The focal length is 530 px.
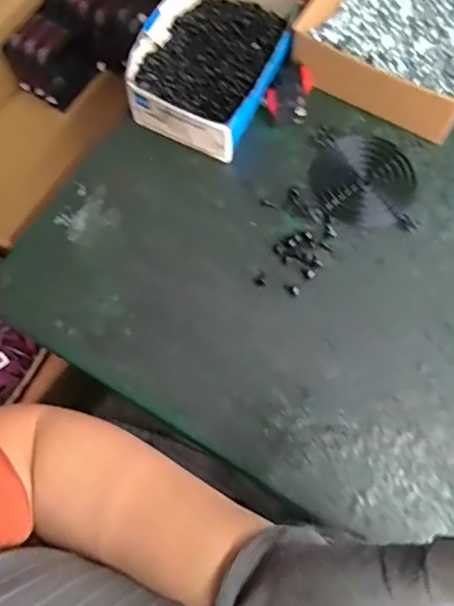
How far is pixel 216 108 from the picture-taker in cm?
47.2

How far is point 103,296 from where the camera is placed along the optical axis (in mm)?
438

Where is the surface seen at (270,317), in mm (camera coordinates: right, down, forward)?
(35, 11, 425)

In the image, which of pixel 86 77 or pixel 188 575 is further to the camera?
pixel 86 77

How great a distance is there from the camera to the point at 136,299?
1.434ft

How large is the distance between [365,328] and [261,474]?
5.44 inches

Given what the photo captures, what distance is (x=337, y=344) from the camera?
416 mm

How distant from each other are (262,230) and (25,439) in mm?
244

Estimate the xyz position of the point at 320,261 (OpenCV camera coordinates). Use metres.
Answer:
(0.078, -0.035, 0.439)

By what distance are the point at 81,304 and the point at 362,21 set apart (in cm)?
37.5

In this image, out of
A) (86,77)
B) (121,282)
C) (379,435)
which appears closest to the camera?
(379,435)

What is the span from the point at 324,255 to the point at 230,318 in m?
0.096

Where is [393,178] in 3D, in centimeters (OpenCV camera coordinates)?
(14.7, -11.0, 45.8)

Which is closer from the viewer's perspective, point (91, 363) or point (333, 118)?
point (91, 363)

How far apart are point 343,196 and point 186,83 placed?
175 mm

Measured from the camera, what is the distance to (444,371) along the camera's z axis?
40.8 cm

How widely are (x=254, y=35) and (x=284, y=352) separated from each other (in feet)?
0.986

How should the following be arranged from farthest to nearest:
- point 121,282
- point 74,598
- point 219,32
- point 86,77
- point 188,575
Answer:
point 86,77
point 219,32
point 121,282
point 188,575
point 74,598

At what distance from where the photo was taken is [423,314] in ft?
1.384

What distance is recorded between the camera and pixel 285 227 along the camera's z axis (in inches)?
17.67

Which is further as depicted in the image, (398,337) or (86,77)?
(86,77)

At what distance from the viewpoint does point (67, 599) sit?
257 millimetres

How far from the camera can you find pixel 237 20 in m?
0.488
